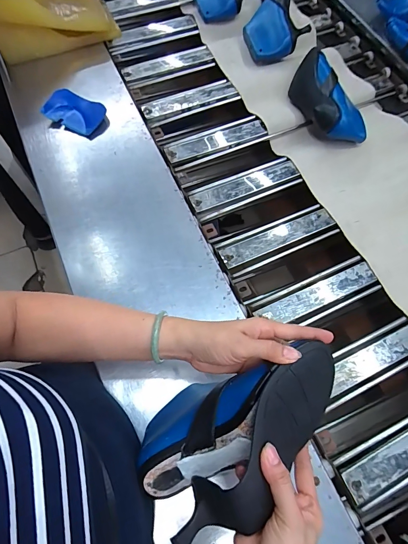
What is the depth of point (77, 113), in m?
0.64
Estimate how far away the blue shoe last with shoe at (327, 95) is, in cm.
72.4
